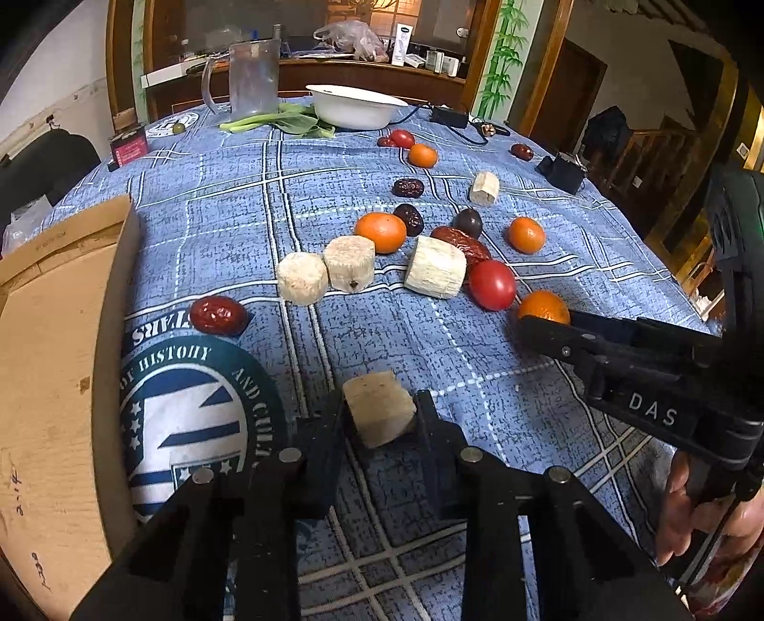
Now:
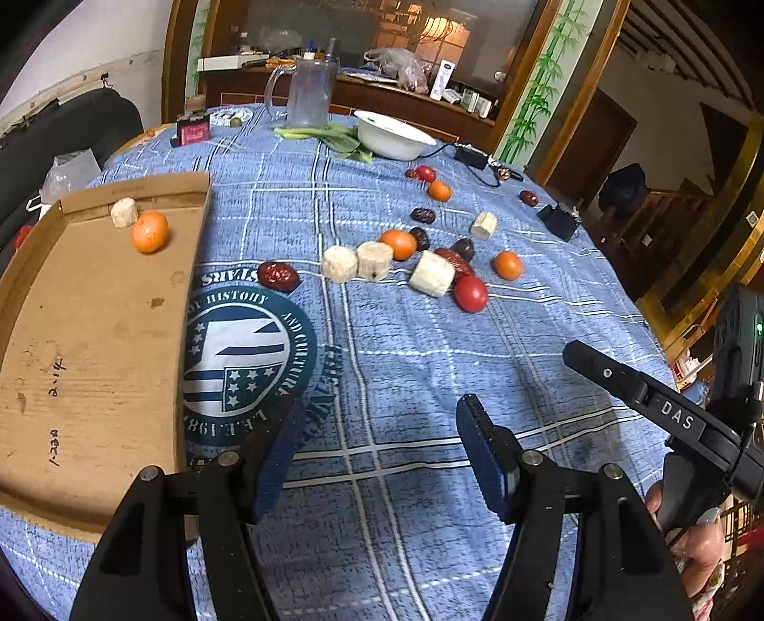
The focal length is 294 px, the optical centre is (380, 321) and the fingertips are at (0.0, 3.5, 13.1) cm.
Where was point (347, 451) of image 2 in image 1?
[355, 562]
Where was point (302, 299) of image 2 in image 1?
[256, 343]
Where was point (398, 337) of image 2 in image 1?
[404, 375]
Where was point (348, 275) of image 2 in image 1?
[316, 292]
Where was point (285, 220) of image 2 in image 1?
[230, 230]
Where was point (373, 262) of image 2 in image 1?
[348, 268]
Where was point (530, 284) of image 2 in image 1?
[554, 254]
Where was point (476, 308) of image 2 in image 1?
[502, 304]
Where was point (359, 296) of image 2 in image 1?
[336, 320]
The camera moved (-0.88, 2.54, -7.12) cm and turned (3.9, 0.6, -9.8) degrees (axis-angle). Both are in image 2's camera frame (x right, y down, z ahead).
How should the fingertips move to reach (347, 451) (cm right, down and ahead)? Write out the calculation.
In image 1: (355, 562)
Lens distortion: too large to triangulate
Depth ~ 15.0 cm
Right of the camera ~ -1.8 cm
Down from the camera ~ 7.1 cm
Offset = (right, down, depth) - fingertips = (-1.8, 7.1, 15.0) - (0.0, 3.5, 13.1) = (-1.8, 3.6, 1.9) cm
Would closing now pinch that exact spot? no
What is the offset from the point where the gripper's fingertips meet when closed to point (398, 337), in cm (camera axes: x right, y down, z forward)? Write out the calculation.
In image 1: (404, 375)
Lens distortion: small
With the camera's turn undone = (404, 375) rotated by (-3.9, -0.6, 9.8) degrees = (390, 399)
Shift in y = 399 - 337 = 62 px
Pixels from centre = 399 - 321 = 78 px
Depth = (focal length * move down - pixels from centre * move ahead) / shift = (294 * 2.54 - 78 * (-7.12)) / 62 = (746.76 - (-555.36)) / 62 = 1302.12 / 62 = 21.0 cm
Right of the camera = (x - centre x) * depth / focal length = (398 - 380) * 21.0 / 294 = 1.3 cm
Down from the camera = (y - centre y) * depth / focal length = (337 - 321) * 21.0 / 294 = 1.1 cm
Offset = (right, down, depth) - fingertips = (1.3, 1.1, 21.0) - (0.0, 3.5, 13.1) = (1.3, -2.4, 7.9) cm
Would closing now pinch that exact spot? no
